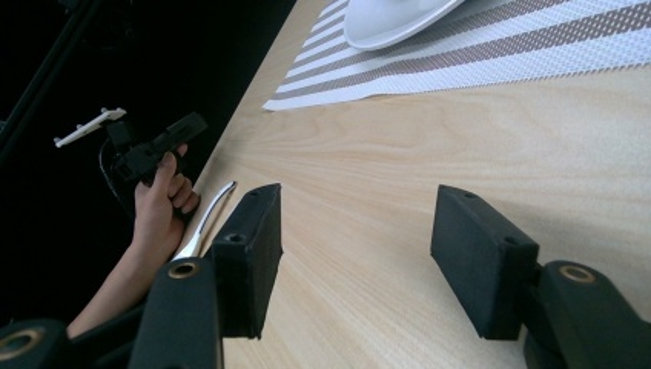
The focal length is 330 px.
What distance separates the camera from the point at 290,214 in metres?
0.24

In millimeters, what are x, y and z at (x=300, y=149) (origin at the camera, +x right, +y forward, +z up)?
(-21, 285, 29)

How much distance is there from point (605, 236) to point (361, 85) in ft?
0.61

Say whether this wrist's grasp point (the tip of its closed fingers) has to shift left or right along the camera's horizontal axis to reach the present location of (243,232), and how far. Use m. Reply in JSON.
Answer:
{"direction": "left", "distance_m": 0.027}

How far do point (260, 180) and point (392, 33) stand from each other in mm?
181

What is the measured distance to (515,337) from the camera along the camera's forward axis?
0.07m

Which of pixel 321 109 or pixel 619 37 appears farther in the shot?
pixel 321 109

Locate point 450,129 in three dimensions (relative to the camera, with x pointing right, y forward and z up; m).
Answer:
(0.059, 0.157, 0.026)

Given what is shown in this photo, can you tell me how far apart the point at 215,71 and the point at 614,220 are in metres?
1.17

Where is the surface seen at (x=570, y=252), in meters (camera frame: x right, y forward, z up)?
(0.072, 0.097, -0.020)

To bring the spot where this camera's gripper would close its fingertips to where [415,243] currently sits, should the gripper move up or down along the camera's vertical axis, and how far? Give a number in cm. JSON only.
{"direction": "down", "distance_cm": 1.9}

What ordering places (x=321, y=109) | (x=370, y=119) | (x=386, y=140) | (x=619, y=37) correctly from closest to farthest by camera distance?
(x=619, y=37) < (x=386, y=140) < (x=370, y=119) < (x=321, y=109)

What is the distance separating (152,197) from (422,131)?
0.37 meters

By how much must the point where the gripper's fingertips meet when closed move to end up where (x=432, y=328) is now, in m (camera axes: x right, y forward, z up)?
(0.030, 0.007, -0.045)

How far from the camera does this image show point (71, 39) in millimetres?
878

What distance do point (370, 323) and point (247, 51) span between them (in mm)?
1158

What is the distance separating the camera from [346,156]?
221 millimetres

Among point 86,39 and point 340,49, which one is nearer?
point 340,49

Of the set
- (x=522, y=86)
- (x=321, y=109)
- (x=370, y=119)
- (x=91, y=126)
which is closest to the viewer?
(x=522, y=86)

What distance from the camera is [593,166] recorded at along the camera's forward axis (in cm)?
10.2

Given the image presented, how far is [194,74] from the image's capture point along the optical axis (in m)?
1.08

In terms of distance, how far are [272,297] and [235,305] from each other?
145 mm

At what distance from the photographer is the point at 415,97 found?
0.19m

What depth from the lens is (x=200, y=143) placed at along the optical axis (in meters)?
1.12

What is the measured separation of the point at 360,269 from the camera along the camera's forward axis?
16.1cm

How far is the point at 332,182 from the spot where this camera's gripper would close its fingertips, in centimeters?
10.7

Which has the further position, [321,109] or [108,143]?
[108,143]
